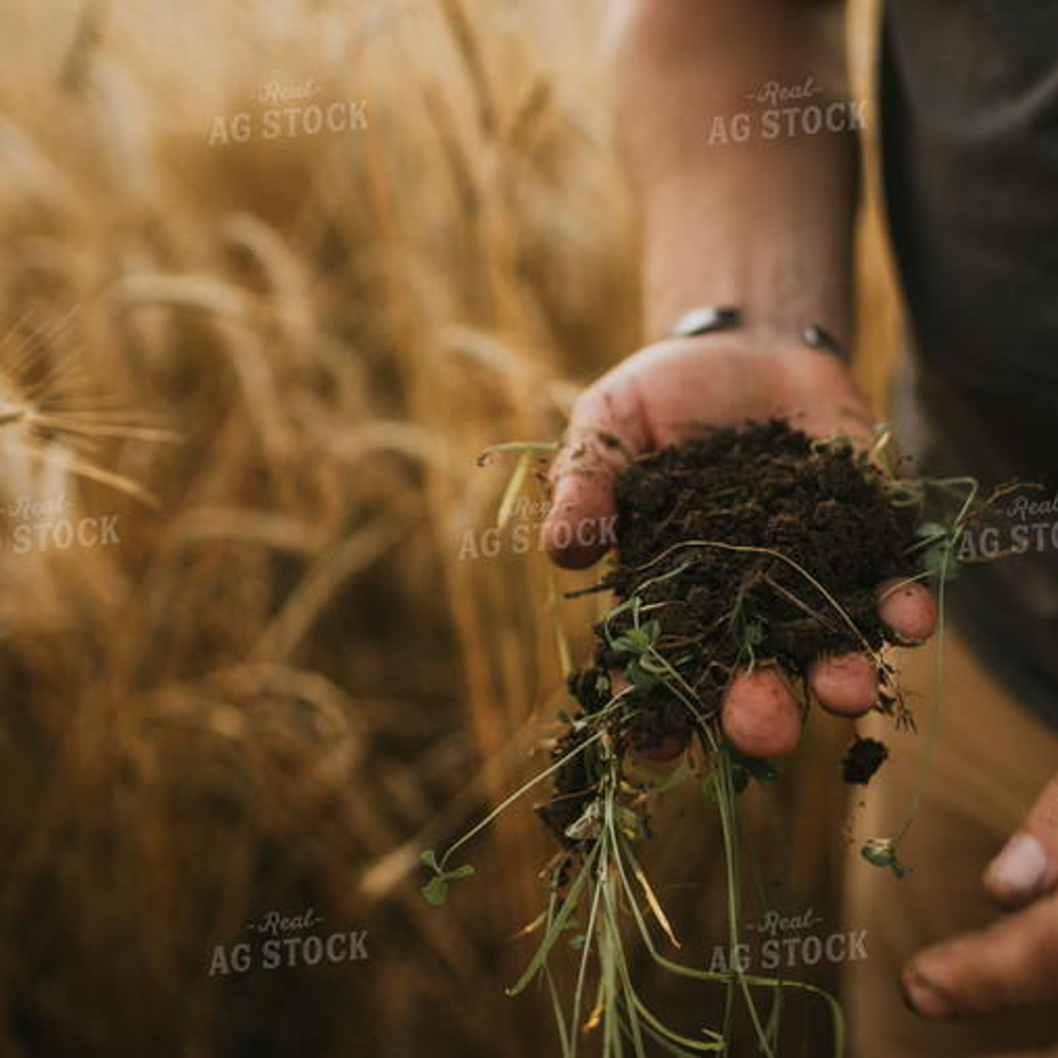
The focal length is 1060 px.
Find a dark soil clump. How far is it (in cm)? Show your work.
Location: (735, 579)
Endpoints: (539, 812), (856, 453)
Size in pixels = √((856 - 539)² + (812 - 453)²) = 479 px
True size ≈ 15.0 cm
Depth = focal length × true size / size in pixels = 1060 × 15.0 / 479 = 33.2 cm
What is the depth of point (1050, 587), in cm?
41.3
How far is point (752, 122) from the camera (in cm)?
45.8
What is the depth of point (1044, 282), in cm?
39.0
